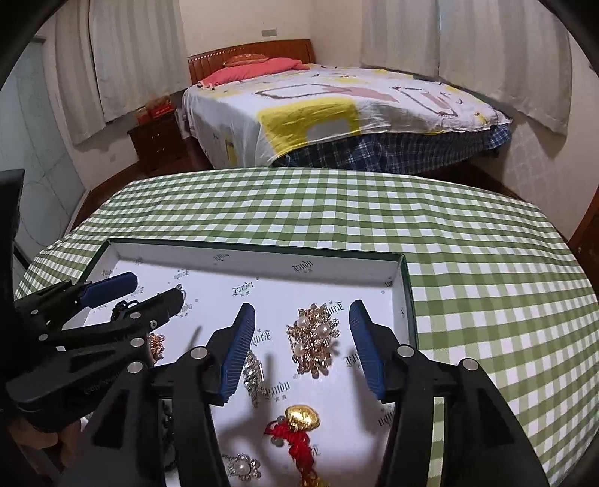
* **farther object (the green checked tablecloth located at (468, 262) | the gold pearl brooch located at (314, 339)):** the green checked tablecloth
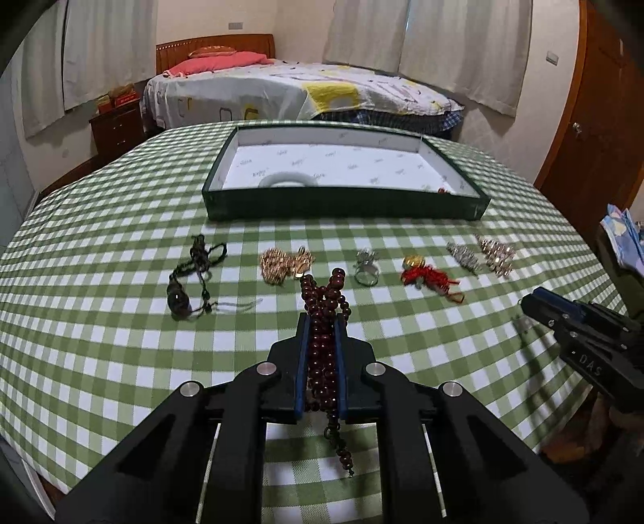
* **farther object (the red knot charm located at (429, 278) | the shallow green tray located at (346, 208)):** the shallow green tray
